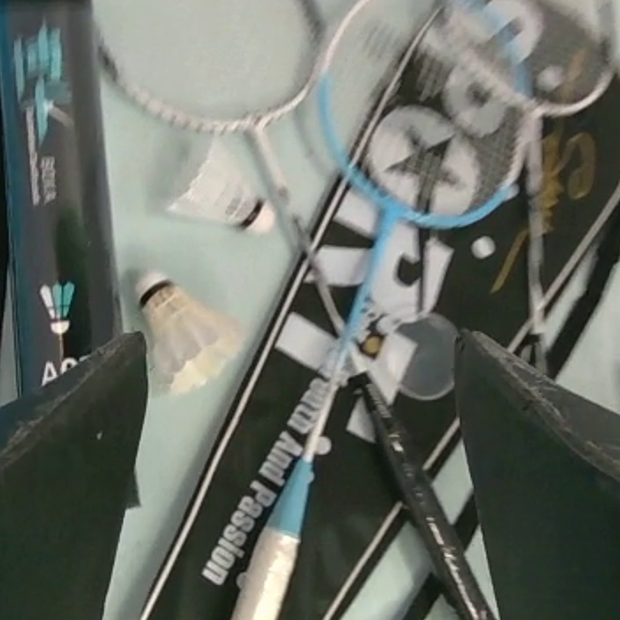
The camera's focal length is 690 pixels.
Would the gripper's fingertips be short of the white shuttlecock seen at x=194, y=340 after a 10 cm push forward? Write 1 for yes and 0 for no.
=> 1
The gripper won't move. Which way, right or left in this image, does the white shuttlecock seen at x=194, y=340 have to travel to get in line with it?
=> right
